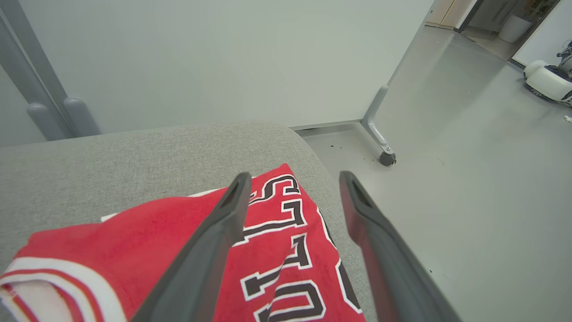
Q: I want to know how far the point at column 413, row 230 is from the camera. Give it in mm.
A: 714 mm
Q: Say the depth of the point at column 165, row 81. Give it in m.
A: 0.480 m
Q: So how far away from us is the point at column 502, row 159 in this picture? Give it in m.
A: 1.073 m
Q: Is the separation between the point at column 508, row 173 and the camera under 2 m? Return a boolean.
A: True
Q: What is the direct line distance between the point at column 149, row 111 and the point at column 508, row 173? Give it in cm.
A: 148.7 cm
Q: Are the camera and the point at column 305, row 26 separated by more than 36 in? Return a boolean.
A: False
